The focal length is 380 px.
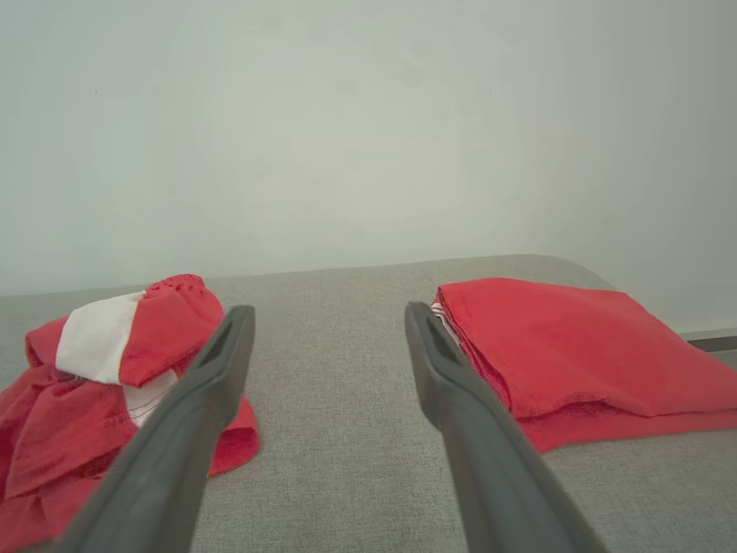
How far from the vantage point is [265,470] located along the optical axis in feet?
0.748

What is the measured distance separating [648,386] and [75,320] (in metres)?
0.374

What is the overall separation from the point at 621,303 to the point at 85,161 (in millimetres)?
719

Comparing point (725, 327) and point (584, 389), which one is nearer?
point (584, 389)

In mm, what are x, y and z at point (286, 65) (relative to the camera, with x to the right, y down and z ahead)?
(-112, -287, 524)

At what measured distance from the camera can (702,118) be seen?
589mm

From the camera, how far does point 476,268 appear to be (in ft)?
1.605

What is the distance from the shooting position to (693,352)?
0.287 meters

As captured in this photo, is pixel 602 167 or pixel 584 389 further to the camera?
pixel 602 167

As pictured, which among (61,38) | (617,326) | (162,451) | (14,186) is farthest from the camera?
(14,186)

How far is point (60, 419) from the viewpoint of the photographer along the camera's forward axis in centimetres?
18.3

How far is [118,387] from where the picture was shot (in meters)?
0.209

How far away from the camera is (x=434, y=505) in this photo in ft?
0.690

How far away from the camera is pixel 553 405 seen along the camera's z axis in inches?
9.37

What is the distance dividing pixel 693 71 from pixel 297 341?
0.669 meters

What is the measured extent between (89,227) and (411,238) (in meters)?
0.534

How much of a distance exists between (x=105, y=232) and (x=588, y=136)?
77.5cm

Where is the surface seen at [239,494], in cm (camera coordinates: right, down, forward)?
(-7.9, 13.3, 21.5)

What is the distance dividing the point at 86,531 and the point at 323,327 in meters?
0.314

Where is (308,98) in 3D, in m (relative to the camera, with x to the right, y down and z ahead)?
(-0.085, -0.251, 0.543)

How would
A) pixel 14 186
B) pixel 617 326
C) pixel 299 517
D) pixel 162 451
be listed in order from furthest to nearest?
pixel 14 186, pixel 617 326, pixel 299 517, pixel 162 451

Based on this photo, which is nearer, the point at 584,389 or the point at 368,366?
the point at 584,389

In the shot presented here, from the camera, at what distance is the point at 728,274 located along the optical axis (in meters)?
0.712
